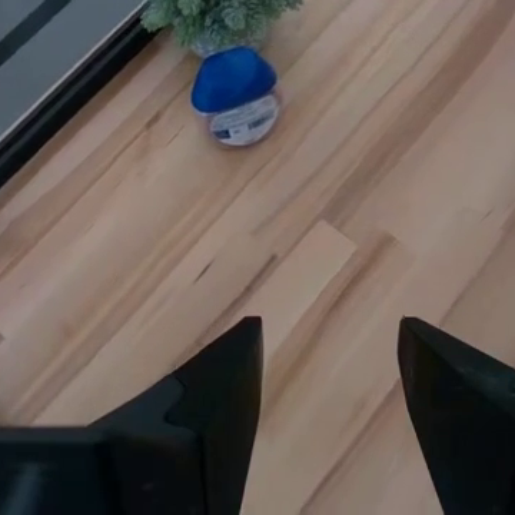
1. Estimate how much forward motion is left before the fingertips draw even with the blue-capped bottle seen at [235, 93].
~28.3 centimetres
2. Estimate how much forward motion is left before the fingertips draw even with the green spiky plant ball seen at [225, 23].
~31.3 centimetres
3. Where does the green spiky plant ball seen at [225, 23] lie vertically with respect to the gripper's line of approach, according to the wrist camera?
10.9 centimetres up
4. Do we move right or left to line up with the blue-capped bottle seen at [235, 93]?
left
